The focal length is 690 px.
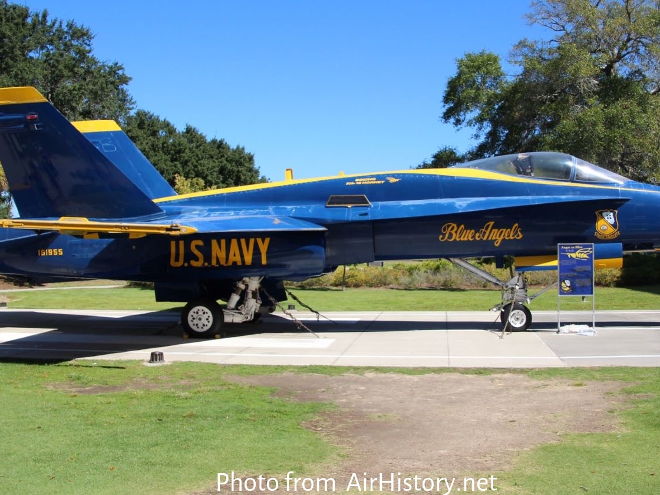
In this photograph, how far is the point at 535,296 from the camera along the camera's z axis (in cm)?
1488

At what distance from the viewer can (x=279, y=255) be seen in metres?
14.3

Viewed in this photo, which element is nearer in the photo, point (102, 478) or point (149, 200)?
point (102, 478)

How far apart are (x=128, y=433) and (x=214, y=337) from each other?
7.64 m

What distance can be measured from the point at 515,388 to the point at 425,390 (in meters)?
1.24

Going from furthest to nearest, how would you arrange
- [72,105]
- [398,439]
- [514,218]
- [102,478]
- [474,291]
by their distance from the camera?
[72,105] → [474,291] → [514,218] → [398,439] → [102,478]

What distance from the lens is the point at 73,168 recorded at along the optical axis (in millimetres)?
14796

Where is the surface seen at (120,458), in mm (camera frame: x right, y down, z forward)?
(-1911, 1922, 6490)

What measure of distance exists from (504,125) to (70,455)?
99.9ft

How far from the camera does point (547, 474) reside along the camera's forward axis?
18.7 feet

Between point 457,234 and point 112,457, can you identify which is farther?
point 457,234

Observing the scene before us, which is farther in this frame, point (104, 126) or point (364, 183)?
point (104, 126)

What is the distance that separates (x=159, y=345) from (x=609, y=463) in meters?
10.1

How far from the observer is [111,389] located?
9.90 metres

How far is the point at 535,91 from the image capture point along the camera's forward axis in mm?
30716

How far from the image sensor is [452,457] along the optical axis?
20.8 ft

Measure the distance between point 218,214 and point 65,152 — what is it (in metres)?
3.38

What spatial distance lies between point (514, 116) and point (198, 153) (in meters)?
27.7

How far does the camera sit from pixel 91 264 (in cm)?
1498

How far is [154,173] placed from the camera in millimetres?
18324

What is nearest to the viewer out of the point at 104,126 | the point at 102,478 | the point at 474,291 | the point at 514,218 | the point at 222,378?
the point at 102,478

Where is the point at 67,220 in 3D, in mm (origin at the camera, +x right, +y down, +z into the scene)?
(-4799, -496, 12888)

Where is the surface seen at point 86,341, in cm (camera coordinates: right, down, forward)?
(-509, 197, 1485)
